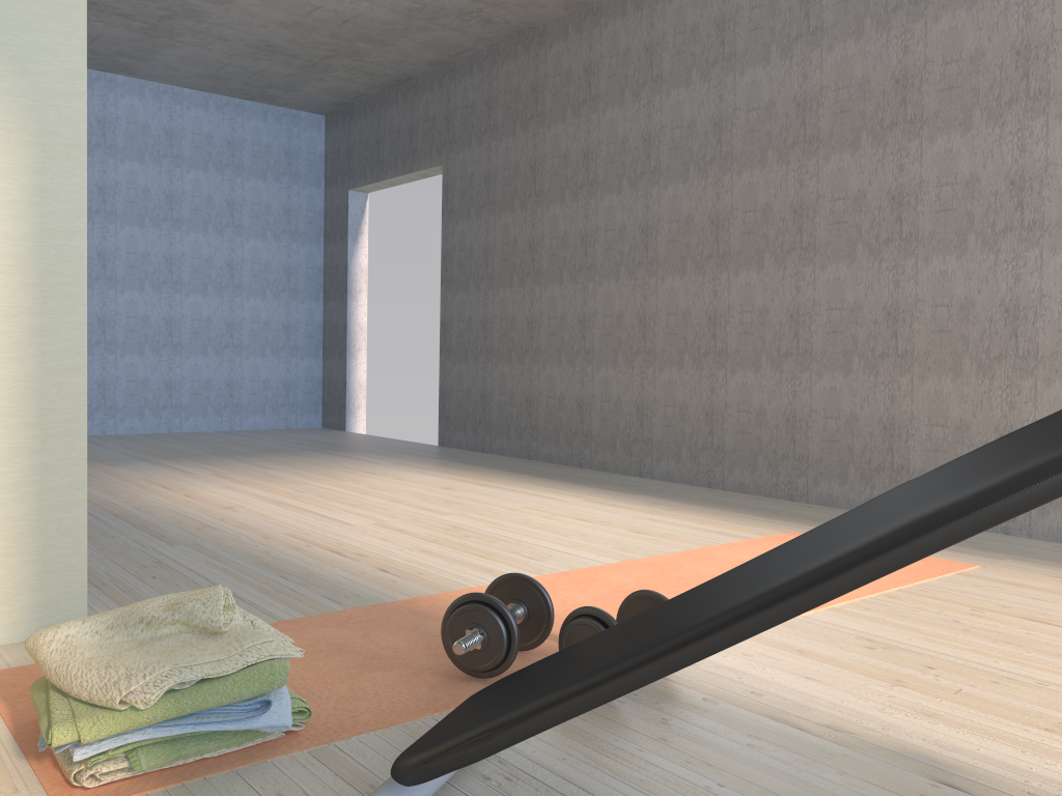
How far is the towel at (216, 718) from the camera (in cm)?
159.6
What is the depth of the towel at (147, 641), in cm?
159.8
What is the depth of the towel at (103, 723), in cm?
157.2
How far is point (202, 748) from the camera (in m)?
1.59
